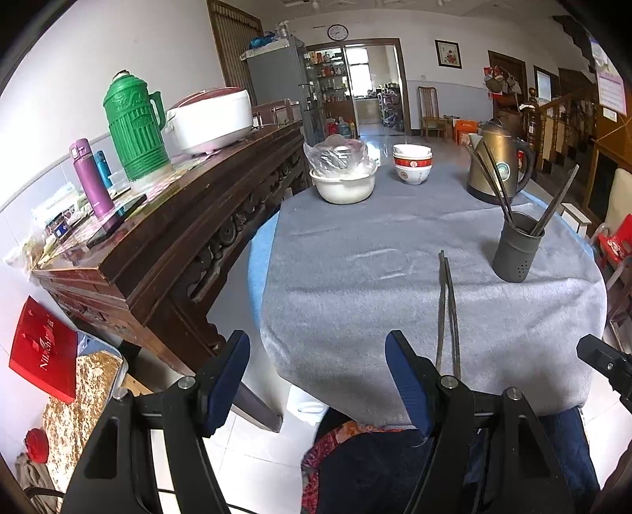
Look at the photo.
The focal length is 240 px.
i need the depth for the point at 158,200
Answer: 32.0cm
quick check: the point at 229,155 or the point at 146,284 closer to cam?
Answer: The point at 146,284
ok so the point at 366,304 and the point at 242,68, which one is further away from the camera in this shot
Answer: The point at 242,68
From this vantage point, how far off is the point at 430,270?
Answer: 38.1cm
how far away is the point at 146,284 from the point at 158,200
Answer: 14.0cm
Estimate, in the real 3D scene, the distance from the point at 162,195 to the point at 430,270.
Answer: 47.5cm
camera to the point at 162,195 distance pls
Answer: 33.7cm
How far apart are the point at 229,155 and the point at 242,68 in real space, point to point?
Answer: 274.5cm
